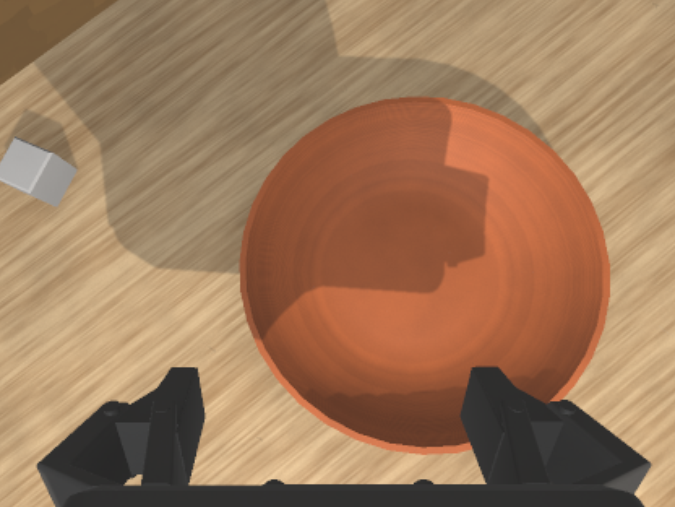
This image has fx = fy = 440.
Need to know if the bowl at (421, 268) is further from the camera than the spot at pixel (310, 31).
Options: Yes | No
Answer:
No
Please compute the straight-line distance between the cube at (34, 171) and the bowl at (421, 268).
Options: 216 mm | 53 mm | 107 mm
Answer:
216 mm
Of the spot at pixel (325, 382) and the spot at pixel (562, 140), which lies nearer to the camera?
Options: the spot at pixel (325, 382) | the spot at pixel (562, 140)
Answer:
the spot at pixel (325, 382)
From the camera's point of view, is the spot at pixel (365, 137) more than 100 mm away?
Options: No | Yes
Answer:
Yes
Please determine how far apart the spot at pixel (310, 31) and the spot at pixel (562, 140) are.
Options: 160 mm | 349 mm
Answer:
160 mm
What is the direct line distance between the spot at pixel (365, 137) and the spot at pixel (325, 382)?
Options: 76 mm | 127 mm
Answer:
127 mm
